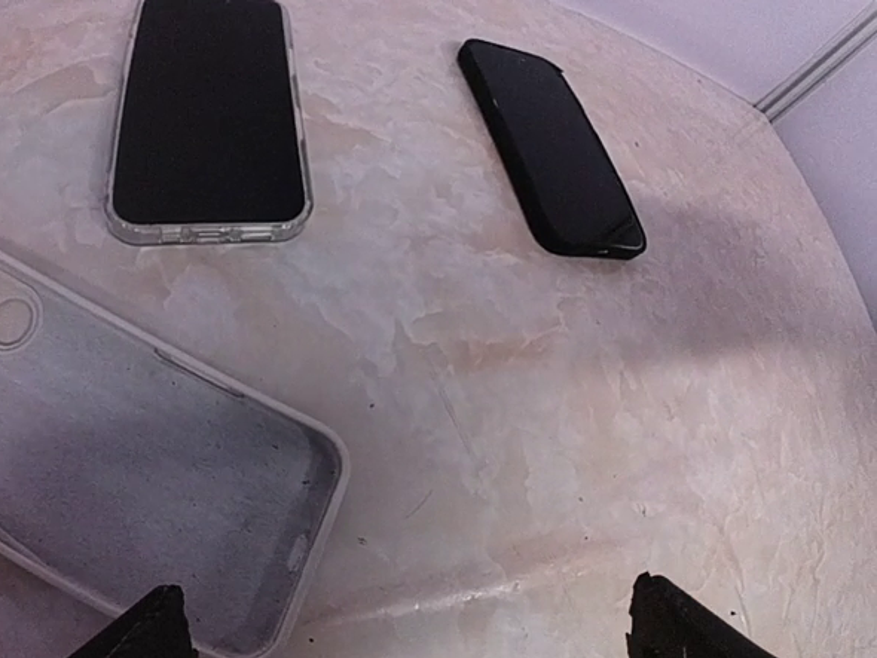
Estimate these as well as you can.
Operator: gripper-frame offset to the phone at 208,164? Use cm.
Robot: 7.0 cm left, 7.4 cm up and 12.3 cm forward
Operator: To point the jaws dead-on at the case at 109,461, how much should they move horizontally and vertically in the end effector's frame? Use cm.
Robot: 8.6 cm left and 0.1 cm up
Operator: Tell me whether the jaws would still fall short of the case at 109,461 once pushed 8 cm along their axis.
Robot: No
